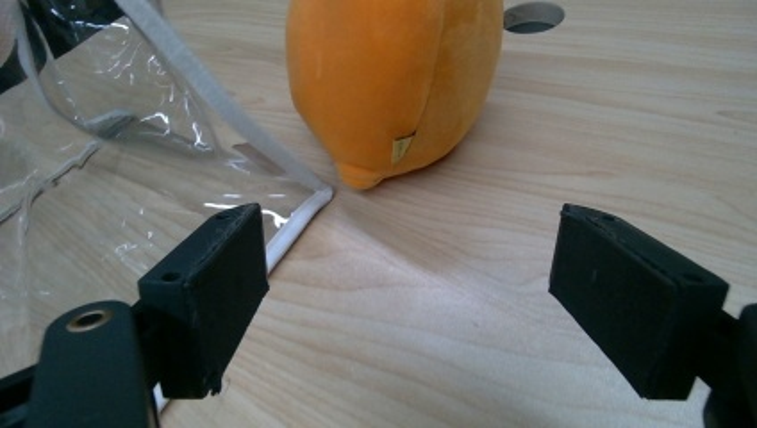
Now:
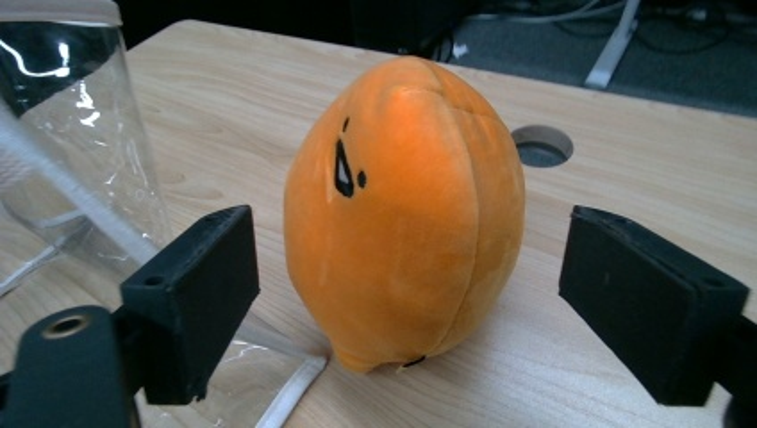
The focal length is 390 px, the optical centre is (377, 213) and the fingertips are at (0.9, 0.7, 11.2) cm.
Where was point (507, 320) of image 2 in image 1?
[485, 142]
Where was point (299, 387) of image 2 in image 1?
[309, 211]
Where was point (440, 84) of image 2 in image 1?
out of view
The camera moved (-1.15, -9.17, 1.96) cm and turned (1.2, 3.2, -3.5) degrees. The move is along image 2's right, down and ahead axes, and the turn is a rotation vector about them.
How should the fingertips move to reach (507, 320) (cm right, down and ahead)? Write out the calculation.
In image 1: (485, 142)
Lens distortion: small
Without the rotation = (485, 142) rotated by (-1.2, -3.2, 3.5) degrees = (465, 157)
Disparity in y = 157 - 320 = -163 px
Pixels from centre = 157 - 213 = -56 px
Depth = (focal length · move down - pixels from centre · move ahead) / disparity = (390 · (-9.17) - (-56) · 1.96) / (-163) = (-3576.3 - (-109.76)) / (-163) = -3466.54 / (-163) = 21.3 cm
Right of the camera = (x - centre x) · depth / focal length = (507 - 377) · 21.3 / 390 = 7.1 cm
Down from the camera = (y - centre y) · depth / focal length = (320 - 213) · 21.3 / 390 = 5.8 cm
From the fingertips = (right, down, depth) - fingertips = (7.1, 5.8, 21.3) - (0.9, 0.7, 11.2) = (6.2, 5.1, 10.1) cm
If I closed now, would that point be between the fingertips? no
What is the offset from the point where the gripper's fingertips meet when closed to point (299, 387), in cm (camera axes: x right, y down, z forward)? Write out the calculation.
In image 1: (309, 211)
Lens distortion: small
Without the rotation = (309, 211) rotated by (-1.2, -3.2, 3.5) degrees = (286, 214)
Disparity in y = 214 - 387 = -173 px
Pixels from centre = 214 - 213 = 1 px
Depth = (focal length · move down - pixels from centre · move ahead) / disparity = (390 · (-9.17) - 1 · 1.96) / (-173) = (-3576.3 - 1.96) / (-173) = -3578.26 / (-173) = 20.7 cm
Right of the camera = (x - centre x) · depth / focal length = (299 - 377) · 20.7 / 390 = -4.1 cm
Down from the camera = (y - centre y) · depth / focal length = (387 - 213) · 20.7 / 390 = 9.2 cm
From the fingertips = (right, down, depth) - fingertips = (-4.1, 9.2, 20.7) - (0.9, 0.7, 11.2) = (-5.0, 8.5, 9.5) cm
If I closed now, would that point be between the fingertips? no
